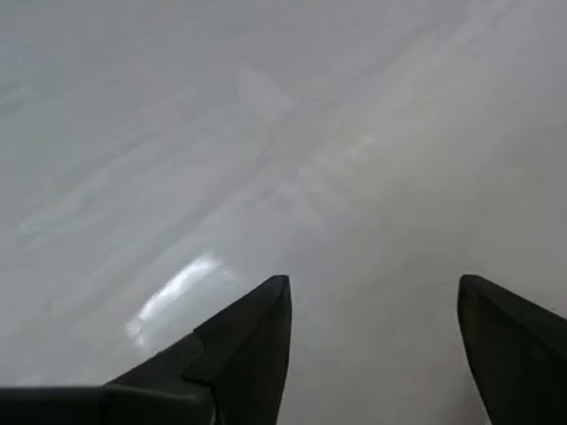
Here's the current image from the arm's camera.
* **depth at pixel column 43, row 145:** 22.2 cm
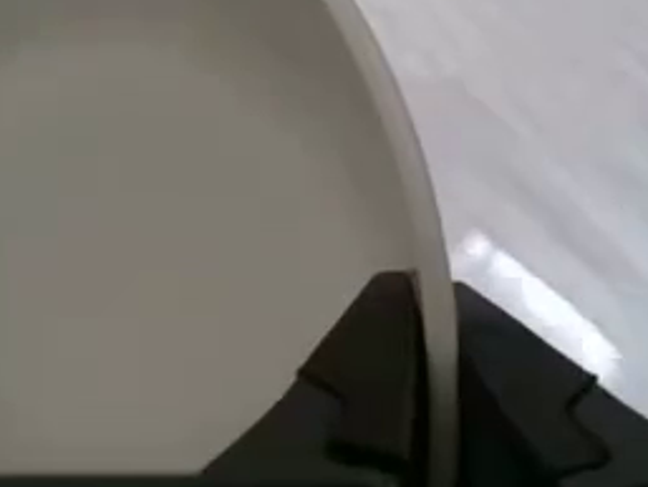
* **depth at pixel column 195, row 382:** 14.1 cm
